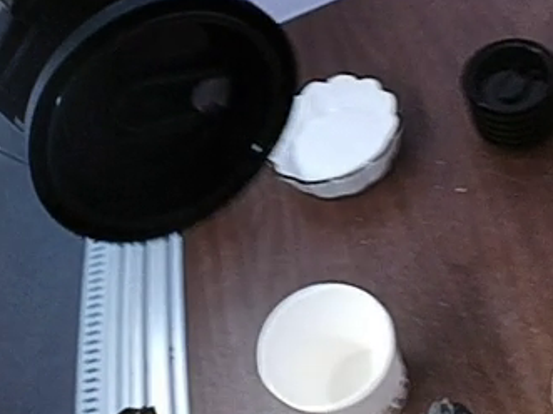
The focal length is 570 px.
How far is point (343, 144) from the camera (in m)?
0.57
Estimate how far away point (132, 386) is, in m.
0.49
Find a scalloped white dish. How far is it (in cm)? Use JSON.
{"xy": [339, 139], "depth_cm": 57.3}
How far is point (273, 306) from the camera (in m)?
0.50
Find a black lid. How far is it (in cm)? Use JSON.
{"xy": [159, 109], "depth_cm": 17.2}
